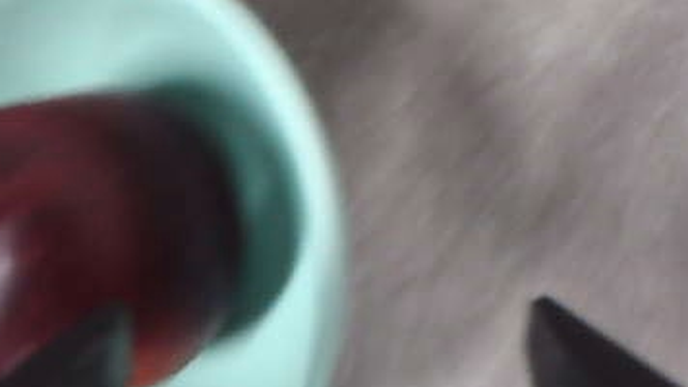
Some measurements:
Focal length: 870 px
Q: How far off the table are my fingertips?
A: 6 cm
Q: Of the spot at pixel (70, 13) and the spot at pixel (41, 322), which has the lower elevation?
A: the spot at pixel (70, 13)
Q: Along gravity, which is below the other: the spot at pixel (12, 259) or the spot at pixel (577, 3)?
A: the spot at pixel (577, 3)
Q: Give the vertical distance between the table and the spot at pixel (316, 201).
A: 5 cm
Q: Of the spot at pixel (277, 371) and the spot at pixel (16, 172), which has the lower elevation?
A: the spot at pixel (277, 371)
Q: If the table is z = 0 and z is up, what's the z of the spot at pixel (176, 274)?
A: 4 cm
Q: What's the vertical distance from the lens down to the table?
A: 18 cm
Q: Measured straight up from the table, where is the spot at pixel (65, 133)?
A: 5 cm
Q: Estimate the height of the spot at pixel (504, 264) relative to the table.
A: 0 cm
